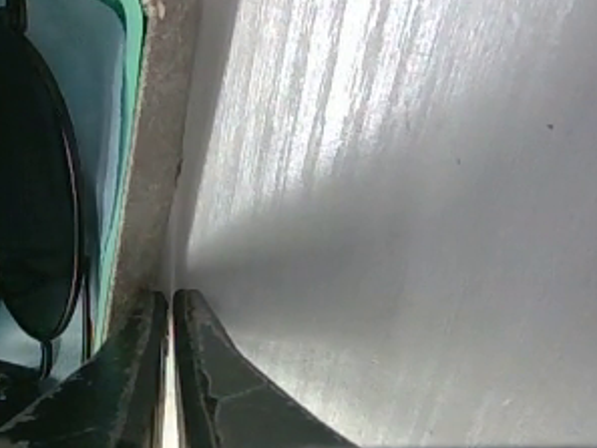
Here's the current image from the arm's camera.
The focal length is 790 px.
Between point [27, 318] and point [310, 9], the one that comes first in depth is point [310, 9].
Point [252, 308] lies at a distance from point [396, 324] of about 0.026 metres.
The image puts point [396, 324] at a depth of 0.131 metres.
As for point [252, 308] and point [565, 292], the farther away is point [252, 308].
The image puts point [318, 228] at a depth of 0.130 metres.
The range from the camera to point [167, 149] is 0.128 metres.
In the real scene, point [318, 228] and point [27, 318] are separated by 0.056 metres, point to point.
